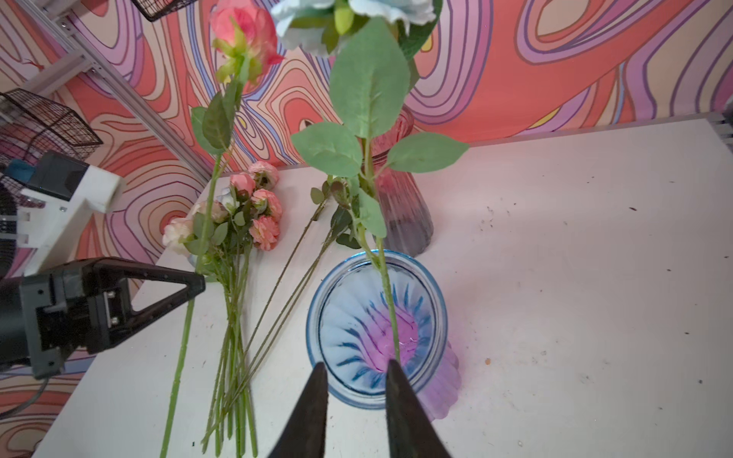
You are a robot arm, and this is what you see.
<question>What's the depth of point <175, 276> in this frame in cm?</question>
<answer>23.7 cm</answer>
<question>is point <538, 229> nearer to camera compared to point <70, 70></question>
<answer>Yes</answer>
<question>Which is closer: point <606, 62>, point <96, 146>?</question>
<answer>Point <606, 62></answer>
<question>Please report the distance between the lens and point <120, 27>. Report lengths in cm.</question>
<answer>55.6 cm</answer>
<question>how far is point <120, 27> from point <96, 146> in real life
Report lengths in cm.</question>
<answer>25.3 cm</answer>
<question>Can you estimate how far point <538, 229> is from point <70, 70> in cm?</question>
<answer>99.2 cm</answer>
